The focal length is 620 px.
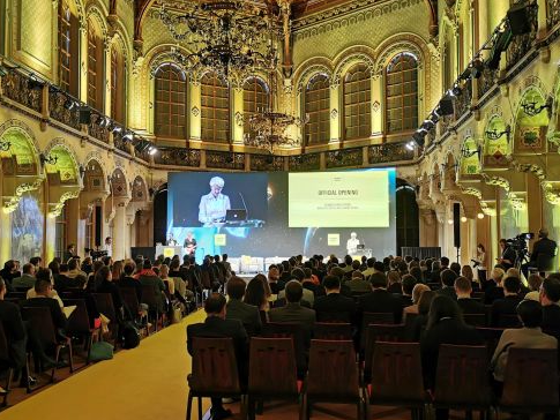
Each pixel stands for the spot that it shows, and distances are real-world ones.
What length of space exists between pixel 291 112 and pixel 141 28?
22.7 ft

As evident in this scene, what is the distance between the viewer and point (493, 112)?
1224 centimetres

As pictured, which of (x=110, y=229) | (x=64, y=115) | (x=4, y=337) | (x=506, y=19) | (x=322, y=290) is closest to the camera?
(x=4, y=337)

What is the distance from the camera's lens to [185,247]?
22.1 metres

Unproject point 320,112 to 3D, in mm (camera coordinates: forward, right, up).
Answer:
(25840, 1675, 4059)

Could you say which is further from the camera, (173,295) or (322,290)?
(173,295)

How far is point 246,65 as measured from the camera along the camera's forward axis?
13.8 m

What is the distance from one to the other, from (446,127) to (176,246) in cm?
978

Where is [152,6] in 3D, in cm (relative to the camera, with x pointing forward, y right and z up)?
(2353, -487, 781)

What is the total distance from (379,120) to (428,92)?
232 centimetres

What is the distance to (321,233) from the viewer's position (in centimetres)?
2215

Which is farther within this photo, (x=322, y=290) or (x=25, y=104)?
(x=25, y=104)

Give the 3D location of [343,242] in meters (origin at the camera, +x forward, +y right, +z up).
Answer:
(22.07, 2.24, -1.17)

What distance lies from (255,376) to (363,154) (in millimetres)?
19760

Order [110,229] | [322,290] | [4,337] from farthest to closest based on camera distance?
[110,229], [322,290], [4,337]

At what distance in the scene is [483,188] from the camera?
15717 mm

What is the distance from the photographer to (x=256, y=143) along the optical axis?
21537 mm

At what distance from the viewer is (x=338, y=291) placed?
7502mm

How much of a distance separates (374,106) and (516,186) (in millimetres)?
11660

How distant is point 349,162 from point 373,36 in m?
4.94

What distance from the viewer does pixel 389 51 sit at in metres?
23.7

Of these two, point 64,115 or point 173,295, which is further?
point 64,115

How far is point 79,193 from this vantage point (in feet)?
56.4
